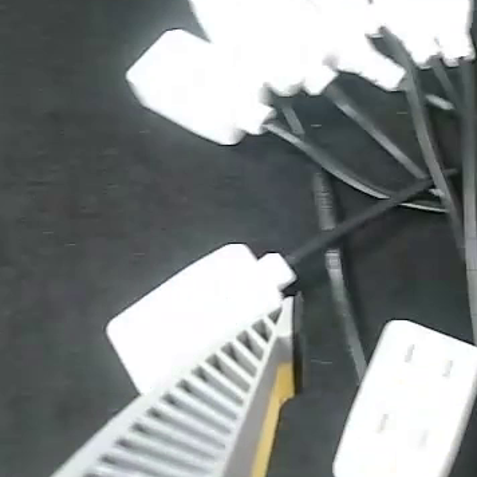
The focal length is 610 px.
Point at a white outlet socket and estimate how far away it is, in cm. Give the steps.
Pixel: (407, 430)
Endpoints: (350, 409), (459, 451)
Size in the image = sqrt((459 - 350)^2 + (451 - 409)^2) = 117 px
Actual size: about 3.2 cm
Distance = focal length * actual size / size in the image = 610 * 3.2 / 117 = 16.7 cm
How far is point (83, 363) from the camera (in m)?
0.209
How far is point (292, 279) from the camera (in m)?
0.204
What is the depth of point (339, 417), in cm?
19.6
